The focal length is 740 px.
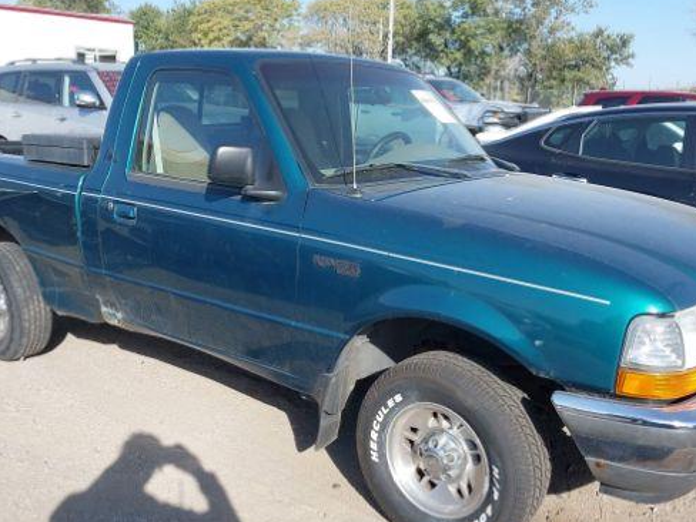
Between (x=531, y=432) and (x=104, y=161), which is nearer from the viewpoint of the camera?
(x=531, y=432)

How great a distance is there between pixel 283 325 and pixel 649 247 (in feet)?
5.12

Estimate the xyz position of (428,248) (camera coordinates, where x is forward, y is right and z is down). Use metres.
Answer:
(2.81, 0.31, -0.05)

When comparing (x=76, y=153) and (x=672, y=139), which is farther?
(x=672, y=139)

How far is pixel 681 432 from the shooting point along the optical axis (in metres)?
2.43

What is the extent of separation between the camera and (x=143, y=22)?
2148 inches

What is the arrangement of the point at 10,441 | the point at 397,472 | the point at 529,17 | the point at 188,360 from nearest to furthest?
the point at 397,472 → the point at 10,441 → the point at 188,360 → the point at 529,17

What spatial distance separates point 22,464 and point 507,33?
127 ft

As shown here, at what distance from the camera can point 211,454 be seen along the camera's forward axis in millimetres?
3752

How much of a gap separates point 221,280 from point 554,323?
1604 millimetres

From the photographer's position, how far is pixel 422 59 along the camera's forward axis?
133 feet

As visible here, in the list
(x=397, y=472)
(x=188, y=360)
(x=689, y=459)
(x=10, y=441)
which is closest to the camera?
(x=689, y=459)

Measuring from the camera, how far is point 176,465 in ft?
12.0

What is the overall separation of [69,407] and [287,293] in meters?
1.85

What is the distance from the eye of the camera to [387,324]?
3103mm

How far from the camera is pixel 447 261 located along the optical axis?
109 inches

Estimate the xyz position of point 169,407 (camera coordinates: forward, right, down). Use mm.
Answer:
(4275, -1032, 844)

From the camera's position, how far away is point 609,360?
246cm

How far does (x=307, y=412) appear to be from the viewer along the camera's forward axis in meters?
4.26

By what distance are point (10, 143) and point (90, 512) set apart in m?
3.85

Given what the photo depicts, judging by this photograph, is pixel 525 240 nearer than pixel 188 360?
Yes

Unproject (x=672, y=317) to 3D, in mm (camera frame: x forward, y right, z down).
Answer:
(2432, 1074, 186)

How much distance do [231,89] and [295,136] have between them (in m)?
0.49
